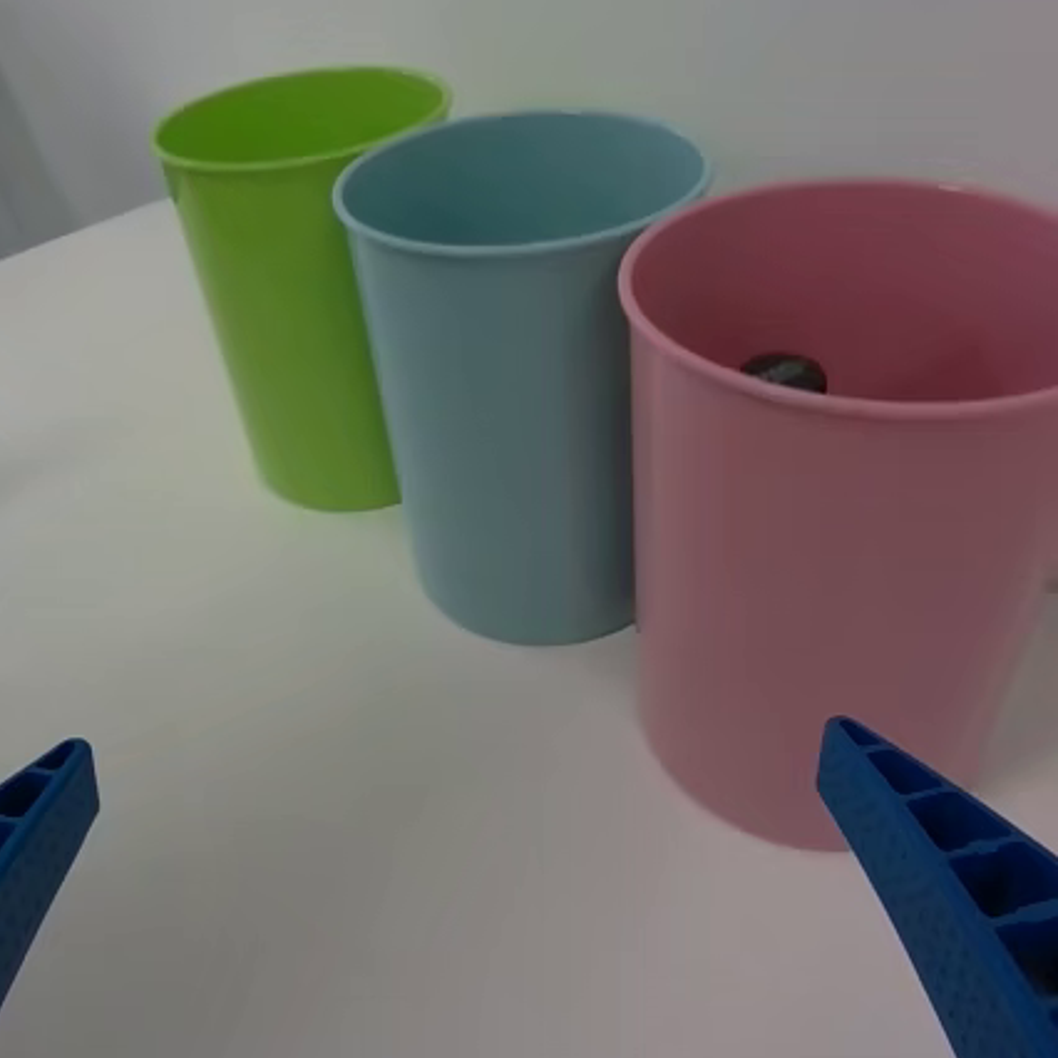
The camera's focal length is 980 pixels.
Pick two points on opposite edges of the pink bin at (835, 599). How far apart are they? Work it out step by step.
Physical size ≈ 26.8 cm
Edges: (838, 182), (838, 850)
Size in pixels = 850 − 182 = 668 px
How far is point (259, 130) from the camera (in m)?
0.592
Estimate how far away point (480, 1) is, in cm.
63.9
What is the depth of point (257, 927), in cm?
39.9
